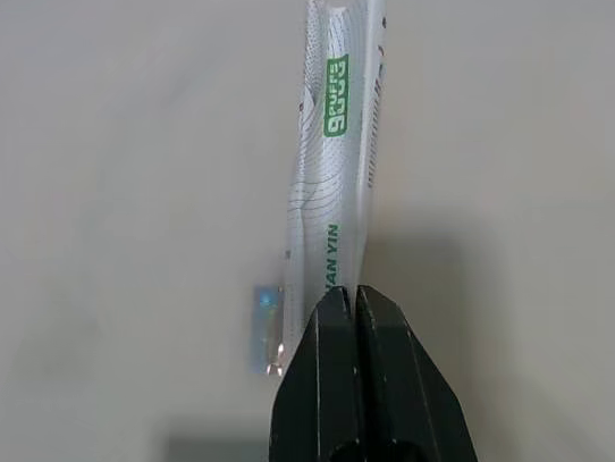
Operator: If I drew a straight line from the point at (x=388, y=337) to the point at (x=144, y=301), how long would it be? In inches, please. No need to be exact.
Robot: 3 in
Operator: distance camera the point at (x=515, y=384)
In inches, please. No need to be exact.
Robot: 4 in
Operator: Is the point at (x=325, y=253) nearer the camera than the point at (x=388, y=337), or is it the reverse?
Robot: The point at (x=388, y=337)
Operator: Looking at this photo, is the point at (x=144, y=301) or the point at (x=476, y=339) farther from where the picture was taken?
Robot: The point at (x=144, y=301)
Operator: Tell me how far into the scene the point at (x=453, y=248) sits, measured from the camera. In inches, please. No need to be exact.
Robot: 5 in
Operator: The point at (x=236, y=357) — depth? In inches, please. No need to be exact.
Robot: 5 in
